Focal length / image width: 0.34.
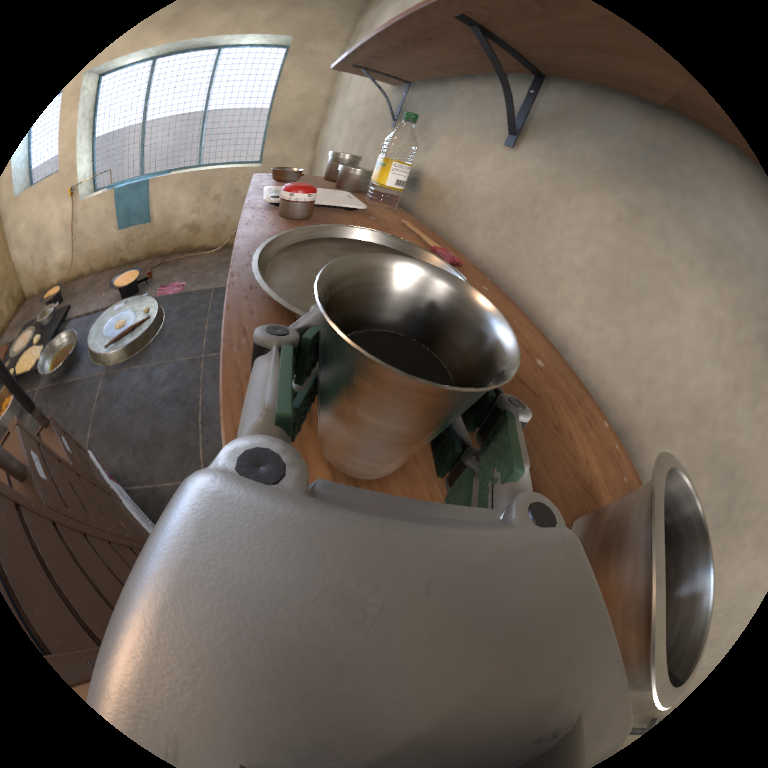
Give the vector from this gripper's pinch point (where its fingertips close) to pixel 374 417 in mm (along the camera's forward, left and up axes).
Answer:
(-46, 4, -11)

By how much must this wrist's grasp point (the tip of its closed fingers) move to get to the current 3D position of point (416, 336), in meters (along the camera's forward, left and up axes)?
(0.006, -0.016, 0.025)

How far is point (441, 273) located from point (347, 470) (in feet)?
0.36

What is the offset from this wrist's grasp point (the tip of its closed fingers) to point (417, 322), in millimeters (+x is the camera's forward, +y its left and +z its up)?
(0, -16, 31)

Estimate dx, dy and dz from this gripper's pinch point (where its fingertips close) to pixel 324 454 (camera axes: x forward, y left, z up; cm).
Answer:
(1.2, 3.4, -3.9)

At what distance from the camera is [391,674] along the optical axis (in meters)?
0.01

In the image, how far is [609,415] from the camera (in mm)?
270

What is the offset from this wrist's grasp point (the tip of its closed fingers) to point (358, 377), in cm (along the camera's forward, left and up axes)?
(-5.6, 0.8, 0.2)

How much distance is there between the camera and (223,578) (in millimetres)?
19

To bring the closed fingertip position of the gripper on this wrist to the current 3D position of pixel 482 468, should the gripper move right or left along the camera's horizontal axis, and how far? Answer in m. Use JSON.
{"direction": "right", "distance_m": 0.032}

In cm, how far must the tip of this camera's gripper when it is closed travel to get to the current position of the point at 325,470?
6.0

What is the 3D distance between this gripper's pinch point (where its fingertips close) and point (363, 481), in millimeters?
58

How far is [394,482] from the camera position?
0.15 metres

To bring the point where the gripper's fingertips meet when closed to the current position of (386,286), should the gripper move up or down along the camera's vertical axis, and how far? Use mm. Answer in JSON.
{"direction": "up", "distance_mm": 45}

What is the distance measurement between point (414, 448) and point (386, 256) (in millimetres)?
83

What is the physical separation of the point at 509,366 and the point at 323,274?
70 mm

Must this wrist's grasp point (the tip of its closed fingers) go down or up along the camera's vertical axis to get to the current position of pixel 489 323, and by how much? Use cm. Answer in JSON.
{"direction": "up", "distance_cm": 2.6}

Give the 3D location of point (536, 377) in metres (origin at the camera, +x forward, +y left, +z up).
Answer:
(0.265, -0.173, 0.007)

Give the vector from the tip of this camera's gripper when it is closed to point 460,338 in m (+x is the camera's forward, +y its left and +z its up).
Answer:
(-0.010, -0.035, 0.021)

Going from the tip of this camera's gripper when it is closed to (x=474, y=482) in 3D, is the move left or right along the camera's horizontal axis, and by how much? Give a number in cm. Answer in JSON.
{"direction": "right", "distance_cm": 3.5}
